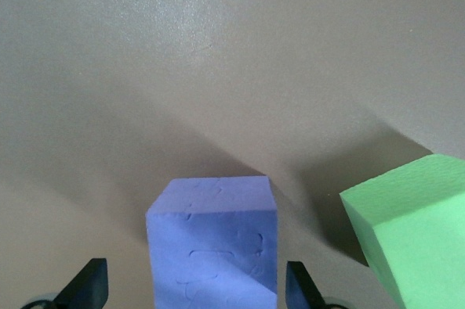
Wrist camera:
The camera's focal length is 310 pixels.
Aiming the end effector at the purple block at 215,248 requires, in the camera image, a move up.
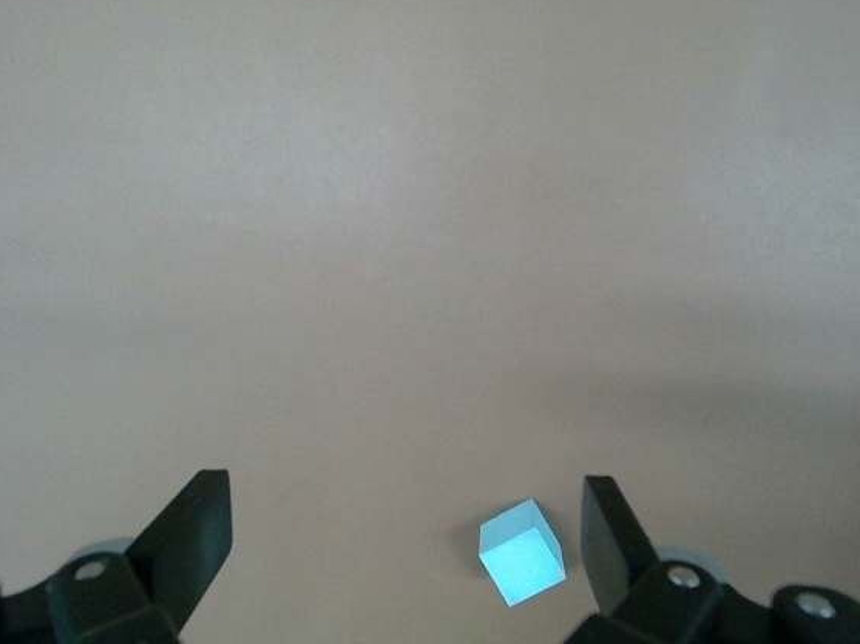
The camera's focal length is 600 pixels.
Aiming the end effector at the light blue cube at 522,555 requires, in the camera image, a move down.
